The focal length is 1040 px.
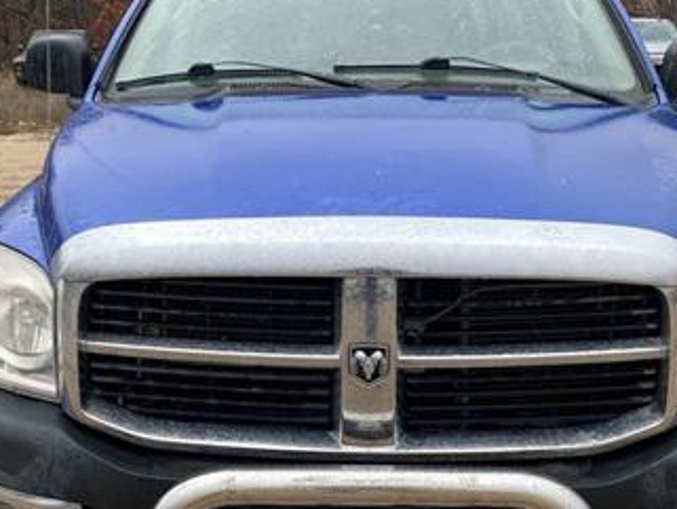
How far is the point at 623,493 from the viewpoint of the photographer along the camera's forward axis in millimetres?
2062

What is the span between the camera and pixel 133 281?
2093 millimetres

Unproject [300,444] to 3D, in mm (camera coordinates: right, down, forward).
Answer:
(-77, 387, 2090)

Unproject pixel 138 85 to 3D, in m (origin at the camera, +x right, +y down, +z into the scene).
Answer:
(-0.63, -0.53, 3.34)

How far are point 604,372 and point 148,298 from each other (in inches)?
37.1

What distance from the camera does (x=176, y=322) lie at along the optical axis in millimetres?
2106

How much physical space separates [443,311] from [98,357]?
2.36 feet

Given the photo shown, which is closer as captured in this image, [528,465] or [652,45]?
[528,465]

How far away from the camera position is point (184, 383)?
214 centimetres

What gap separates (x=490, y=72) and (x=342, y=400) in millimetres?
1515

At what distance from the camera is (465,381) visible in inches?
83.2

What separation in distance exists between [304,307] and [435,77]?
134 cm

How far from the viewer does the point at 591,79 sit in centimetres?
328

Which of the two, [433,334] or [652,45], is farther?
[652,45]

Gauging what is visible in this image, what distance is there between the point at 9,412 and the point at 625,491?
51.1 inches

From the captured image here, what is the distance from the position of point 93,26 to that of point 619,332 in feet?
124

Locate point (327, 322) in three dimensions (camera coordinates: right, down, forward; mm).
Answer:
(-21, 135, 2058)

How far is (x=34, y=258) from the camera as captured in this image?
226cm

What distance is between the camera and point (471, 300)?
2064 millimetres

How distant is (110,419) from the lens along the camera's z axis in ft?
6.99

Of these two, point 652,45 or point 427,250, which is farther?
point 652,45
